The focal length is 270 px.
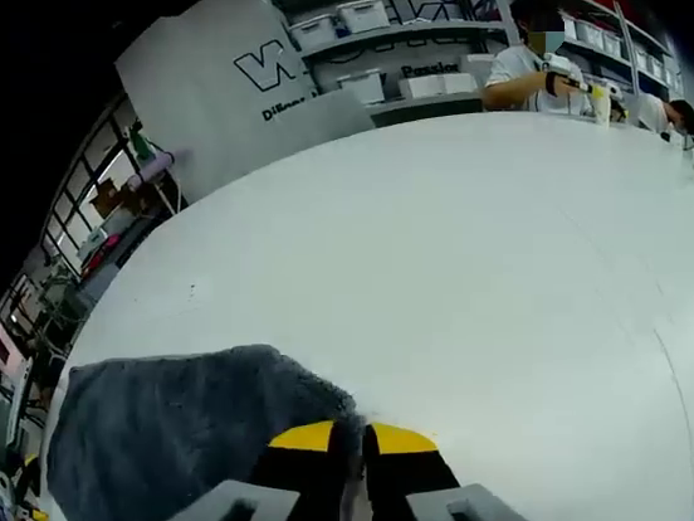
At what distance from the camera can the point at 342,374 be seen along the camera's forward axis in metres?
0.16

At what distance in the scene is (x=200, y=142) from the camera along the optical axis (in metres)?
2.10

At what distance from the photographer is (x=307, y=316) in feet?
0.71

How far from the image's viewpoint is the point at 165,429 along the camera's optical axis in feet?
0.47

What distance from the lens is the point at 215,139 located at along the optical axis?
6.902 feet

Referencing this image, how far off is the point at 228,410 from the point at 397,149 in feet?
1.58

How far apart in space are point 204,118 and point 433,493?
275.2 centimetres

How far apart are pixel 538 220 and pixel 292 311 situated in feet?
0.82

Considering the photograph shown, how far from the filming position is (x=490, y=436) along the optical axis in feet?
0.33

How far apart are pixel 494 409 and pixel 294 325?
6.44 inches

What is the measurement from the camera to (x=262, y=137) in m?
2.15

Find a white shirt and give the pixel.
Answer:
(507,66)

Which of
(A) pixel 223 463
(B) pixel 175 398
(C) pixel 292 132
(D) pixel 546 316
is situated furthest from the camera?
(C) pixel 292 132

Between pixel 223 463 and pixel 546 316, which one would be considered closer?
pixel 223 463

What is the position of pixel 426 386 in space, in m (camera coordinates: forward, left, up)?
(0.137, -0.047, -0.073)

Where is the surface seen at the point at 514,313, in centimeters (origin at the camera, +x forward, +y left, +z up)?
(14.9, -11.3, -3.3)

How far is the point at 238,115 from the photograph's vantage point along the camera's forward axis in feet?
6.56

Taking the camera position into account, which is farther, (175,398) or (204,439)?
(175,398)
